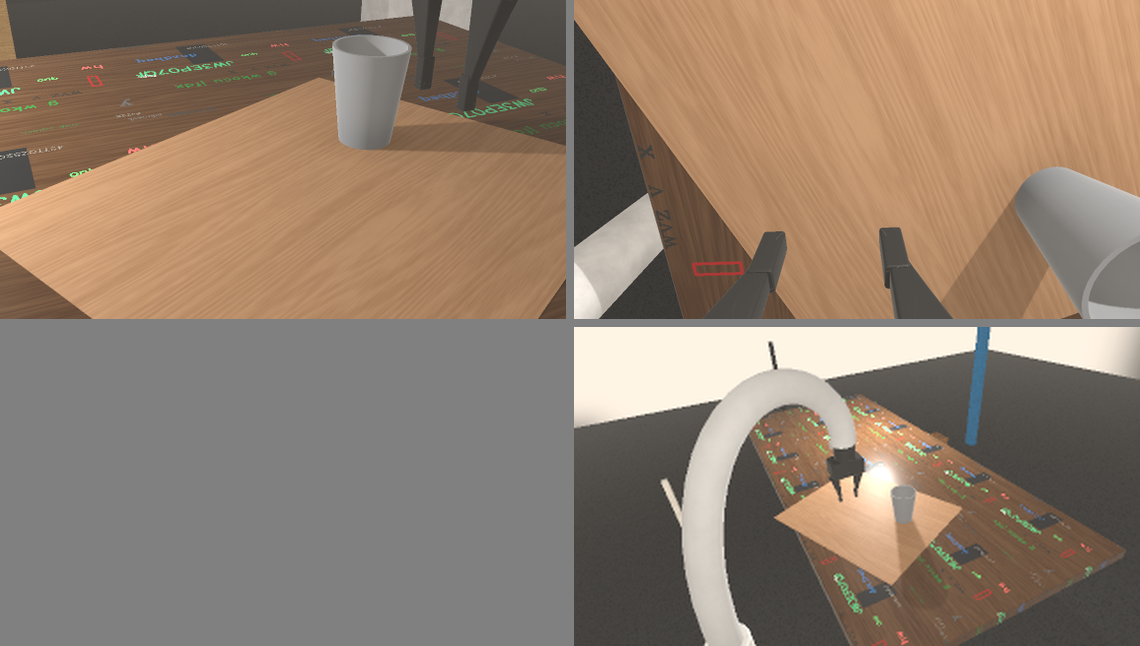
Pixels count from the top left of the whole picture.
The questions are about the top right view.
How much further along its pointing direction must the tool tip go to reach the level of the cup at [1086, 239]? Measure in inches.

I'd say 0.8 in.

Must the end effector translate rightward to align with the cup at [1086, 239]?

Yep.

